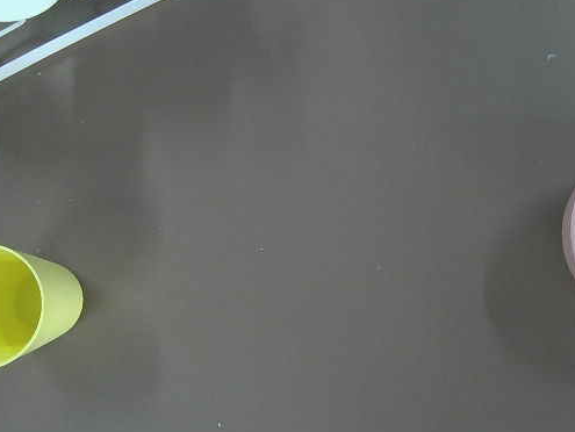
1. What distance is the surface at 175,274 from the camera at (centimetres)?
It's 40.3 cm away.
2. From the camera, how far is the surface at 81,116 (centimetres)?
Close to 42.1 cm.
3. Camera distance of the surface at 225,343 (centimetres)?
The depth is 39.6 cm.
